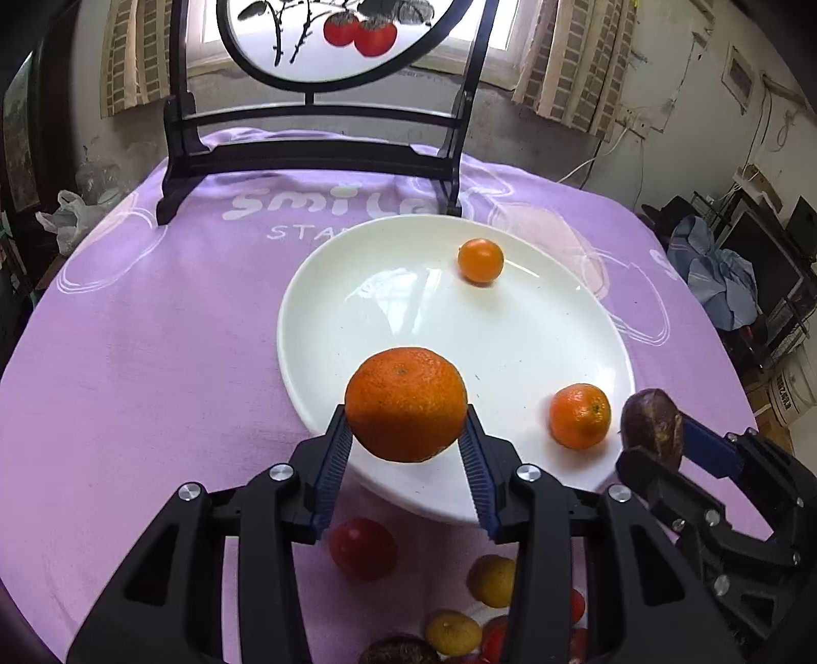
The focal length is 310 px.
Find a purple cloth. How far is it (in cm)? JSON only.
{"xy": [153, 332], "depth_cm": 18.1}
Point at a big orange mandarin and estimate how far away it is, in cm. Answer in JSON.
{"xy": [406, 404], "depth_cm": 9.3}
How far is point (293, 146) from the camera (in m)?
0.30
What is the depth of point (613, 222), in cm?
41.0
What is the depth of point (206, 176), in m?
0.34
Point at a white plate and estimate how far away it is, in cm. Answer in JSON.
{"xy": [327, 286], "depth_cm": 21.7}
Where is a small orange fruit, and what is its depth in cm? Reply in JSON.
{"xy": [480, 261], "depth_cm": 24.6}
